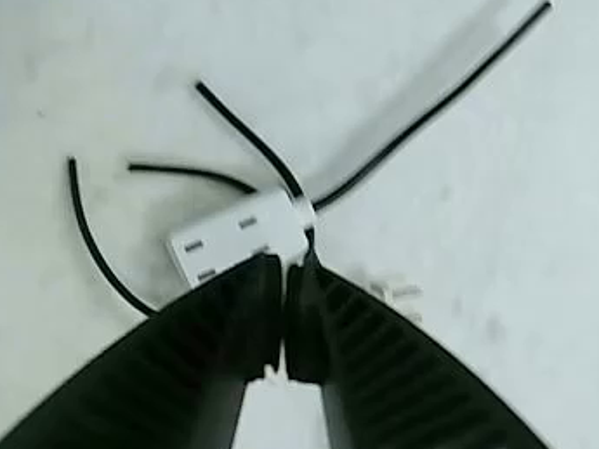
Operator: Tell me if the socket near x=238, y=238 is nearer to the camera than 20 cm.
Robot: Nope
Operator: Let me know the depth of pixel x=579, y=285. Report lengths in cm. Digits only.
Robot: 33.5
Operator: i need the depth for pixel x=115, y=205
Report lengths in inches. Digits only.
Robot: 12.3
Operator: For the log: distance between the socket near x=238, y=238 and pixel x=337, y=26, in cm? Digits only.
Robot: 10.2
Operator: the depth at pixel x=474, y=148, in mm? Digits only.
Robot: 332
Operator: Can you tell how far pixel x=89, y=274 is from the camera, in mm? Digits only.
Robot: 309
